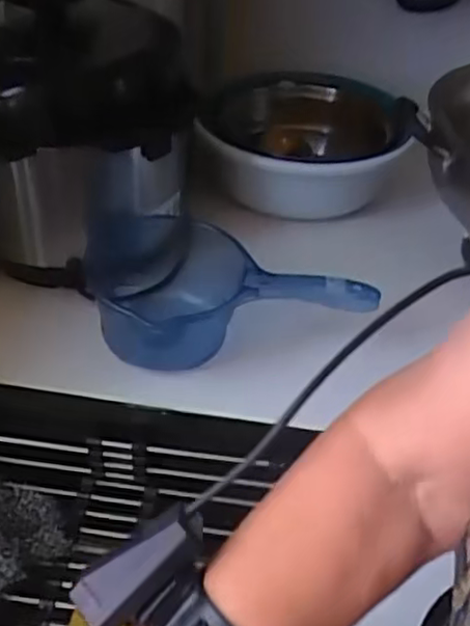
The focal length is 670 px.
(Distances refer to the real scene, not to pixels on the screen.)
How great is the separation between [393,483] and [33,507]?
0.387 m

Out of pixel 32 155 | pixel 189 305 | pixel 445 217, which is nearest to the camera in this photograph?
pixel 32 155

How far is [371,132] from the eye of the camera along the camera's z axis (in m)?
0.890

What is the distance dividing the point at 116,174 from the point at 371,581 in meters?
0.457

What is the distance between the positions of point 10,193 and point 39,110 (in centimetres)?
8.7

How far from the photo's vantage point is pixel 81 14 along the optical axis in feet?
2.271

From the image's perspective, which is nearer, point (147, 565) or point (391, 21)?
point (147, 565)

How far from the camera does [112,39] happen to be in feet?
2.451

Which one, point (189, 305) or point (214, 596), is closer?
point (214, 596)

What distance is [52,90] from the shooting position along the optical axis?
621 millimetres

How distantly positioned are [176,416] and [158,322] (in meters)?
0.117

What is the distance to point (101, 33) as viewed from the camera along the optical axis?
2.381 ft

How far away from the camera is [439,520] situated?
1.067 ft

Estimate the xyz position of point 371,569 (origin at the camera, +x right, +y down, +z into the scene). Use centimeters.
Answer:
(6.5, 12.1, 32.5)

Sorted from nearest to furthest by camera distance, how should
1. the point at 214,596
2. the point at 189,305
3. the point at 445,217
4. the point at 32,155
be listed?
the point at 214,596
the point at 32,155
the point at 189,305
the point at 445,217

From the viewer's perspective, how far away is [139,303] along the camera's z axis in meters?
0.720

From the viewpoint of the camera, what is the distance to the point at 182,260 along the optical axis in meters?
0.735

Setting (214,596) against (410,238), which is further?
(410,238)

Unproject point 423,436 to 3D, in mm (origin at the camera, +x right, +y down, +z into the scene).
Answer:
(84, 55, 304)

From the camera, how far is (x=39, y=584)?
57.9 cm

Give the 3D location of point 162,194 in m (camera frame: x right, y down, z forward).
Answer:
(-0.076, -0.124, 0.701)

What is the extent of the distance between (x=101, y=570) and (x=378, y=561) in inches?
5.28

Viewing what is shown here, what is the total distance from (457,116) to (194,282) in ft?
1.070
